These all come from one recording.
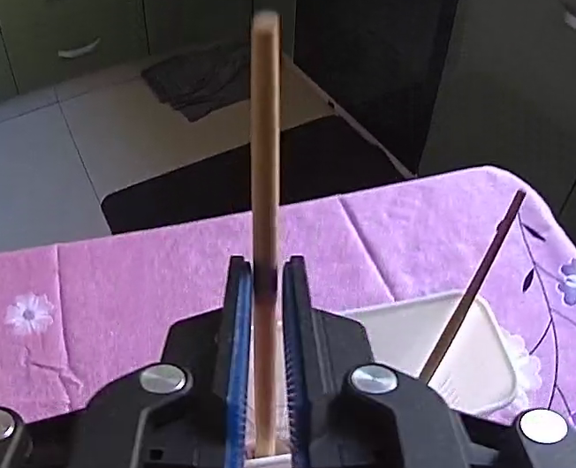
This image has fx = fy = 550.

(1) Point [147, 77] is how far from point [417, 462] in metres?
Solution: 1.9
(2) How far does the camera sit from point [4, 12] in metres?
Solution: 1.4
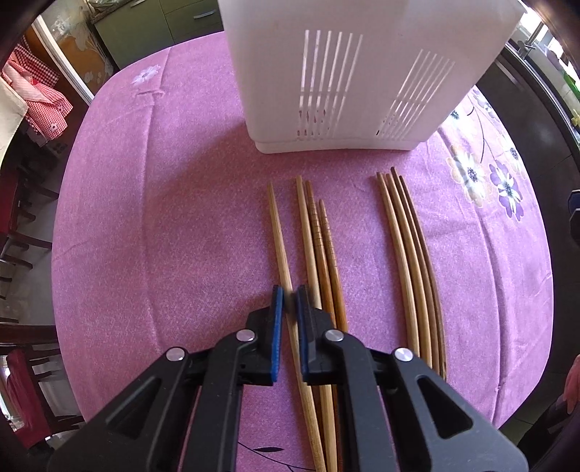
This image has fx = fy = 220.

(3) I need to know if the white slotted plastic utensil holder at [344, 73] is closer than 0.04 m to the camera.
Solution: Nope.
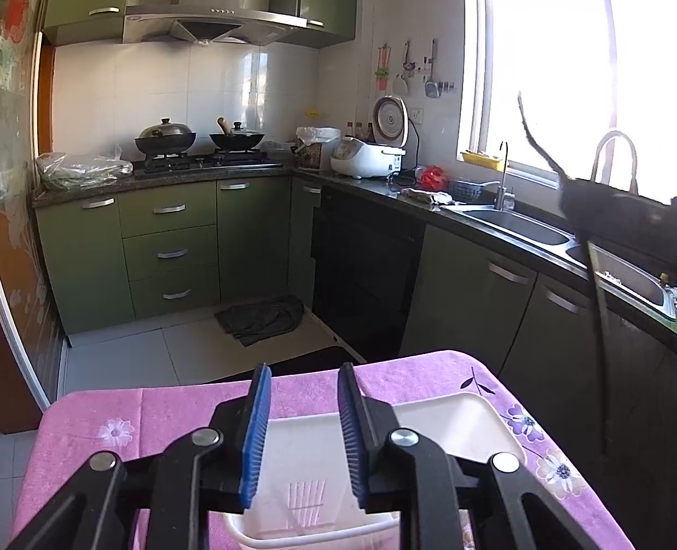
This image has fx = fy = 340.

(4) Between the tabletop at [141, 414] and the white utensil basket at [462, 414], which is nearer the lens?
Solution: white utensil basket
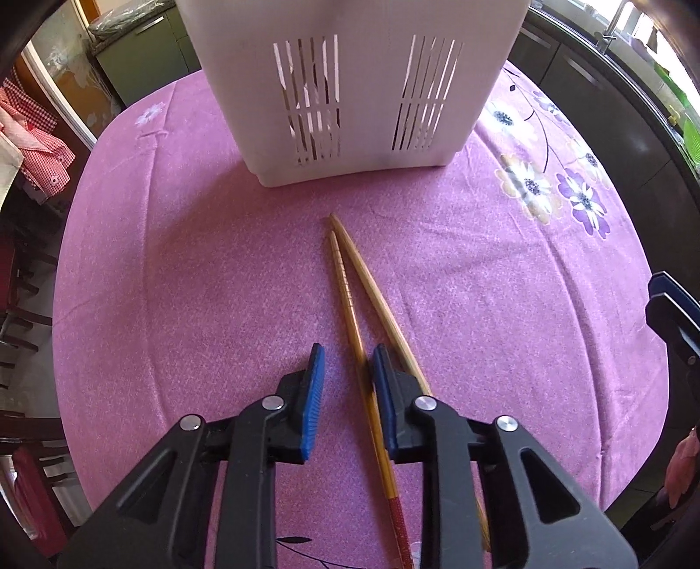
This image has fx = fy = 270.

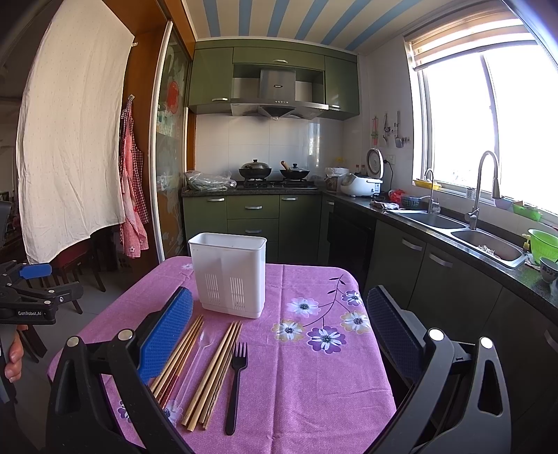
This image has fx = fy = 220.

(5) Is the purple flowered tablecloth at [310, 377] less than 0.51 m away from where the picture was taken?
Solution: Yep.
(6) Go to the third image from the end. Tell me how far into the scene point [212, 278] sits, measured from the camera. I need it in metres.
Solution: 1.7
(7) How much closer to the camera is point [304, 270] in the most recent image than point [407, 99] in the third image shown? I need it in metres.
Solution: 1.0
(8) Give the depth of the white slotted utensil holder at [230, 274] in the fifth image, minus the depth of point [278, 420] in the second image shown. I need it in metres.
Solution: 0.3
